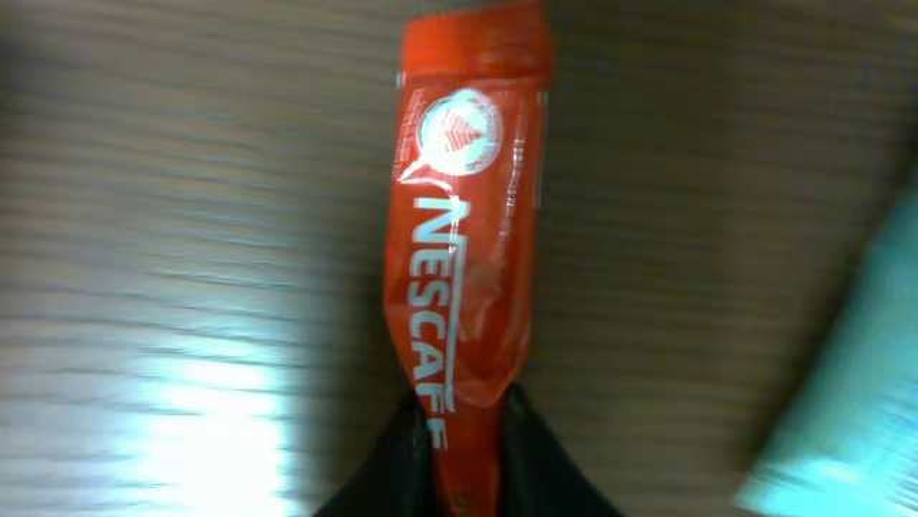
The pale green packet sits on which side of the fingers, left or right? Answer: right
Vertically, in the tool's frame, how far is it from the tool tip's line to the pale green packet in centimeters? Positive means up. Answer: -1.0
